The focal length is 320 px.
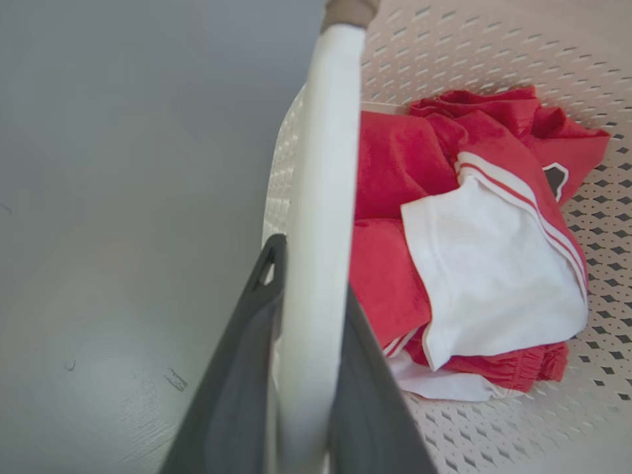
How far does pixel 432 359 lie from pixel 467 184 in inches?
3.75

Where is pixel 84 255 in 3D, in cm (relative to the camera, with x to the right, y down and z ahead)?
(-13.3, 1.1, 17.1)

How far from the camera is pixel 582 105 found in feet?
0.631

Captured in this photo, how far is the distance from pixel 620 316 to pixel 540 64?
0.172 m

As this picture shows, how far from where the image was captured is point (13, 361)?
0.163 metres

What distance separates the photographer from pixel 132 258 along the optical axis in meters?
0.180

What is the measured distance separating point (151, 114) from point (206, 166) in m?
0.044

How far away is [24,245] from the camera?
0.159 meters

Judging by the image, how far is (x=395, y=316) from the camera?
0.515 ft

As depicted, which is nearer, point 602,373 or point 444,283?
point 444,283

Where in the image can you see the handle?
[323,165]

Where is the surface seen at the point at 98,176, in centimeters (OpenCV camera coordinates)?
(-12.3, -3.4, 16.8)

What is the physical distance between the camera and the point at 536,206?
0.551 ft

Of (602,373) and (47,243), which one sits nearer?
(47,243)

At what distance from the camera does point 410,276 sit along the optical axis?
156mm

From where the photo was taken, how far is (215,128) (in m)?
0.193

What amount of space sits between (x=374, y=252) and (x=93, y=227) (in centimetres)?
15.5
